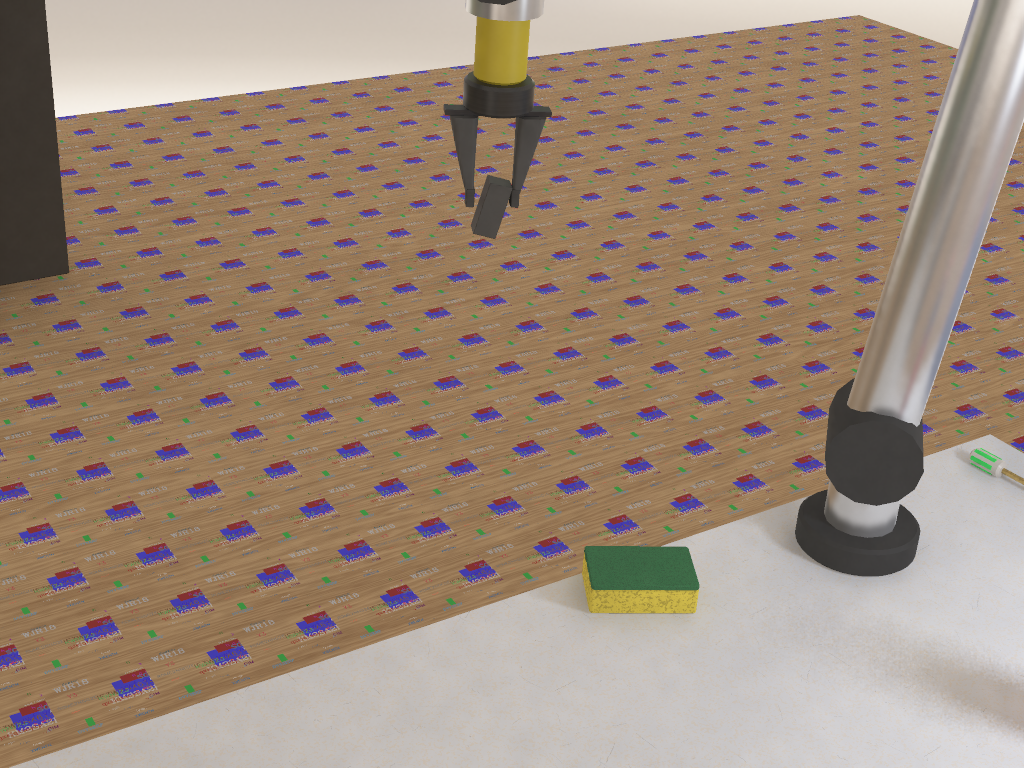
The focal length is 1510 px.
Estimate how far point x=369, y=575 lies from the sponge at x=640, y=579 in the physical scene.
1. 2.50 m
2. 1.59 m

2. 1.59 m

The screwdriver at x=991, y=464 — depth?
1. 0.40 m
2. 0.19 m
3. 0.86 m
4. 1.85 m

4. 1.85 m

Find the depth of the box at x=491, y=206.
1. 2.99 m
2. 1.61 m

2. 1.61 m

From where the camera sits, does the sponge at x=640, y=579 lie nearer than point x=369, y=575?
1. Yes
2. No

1. Yes

